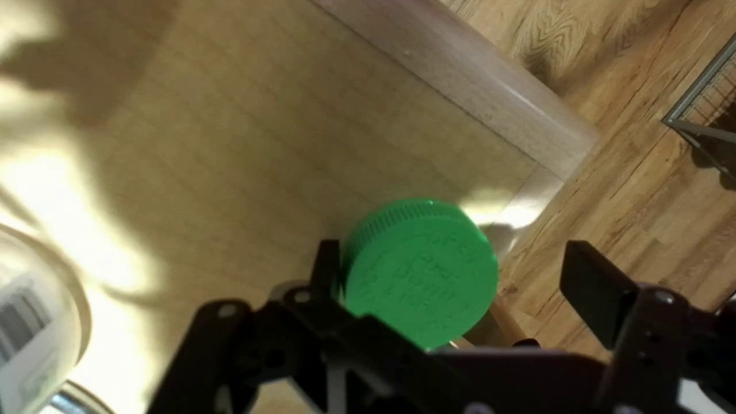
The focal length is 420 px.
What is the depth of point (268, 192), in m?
0.151
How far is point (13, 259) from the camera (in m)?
0.131
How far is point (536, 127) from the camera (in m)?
0.158
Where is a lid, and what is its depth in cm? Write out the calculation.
Pixel: (422, 275)
Endpoints: (351, 233), (490, 303)
Apparent size = √((490 - 351)² + (303 - 233)²) = 156 px
Physical size ≈ 5.7 cm
Distance from the camera = focal length × physical size / apparent size = 420 × 5.7 / 156 = 15.3 cm
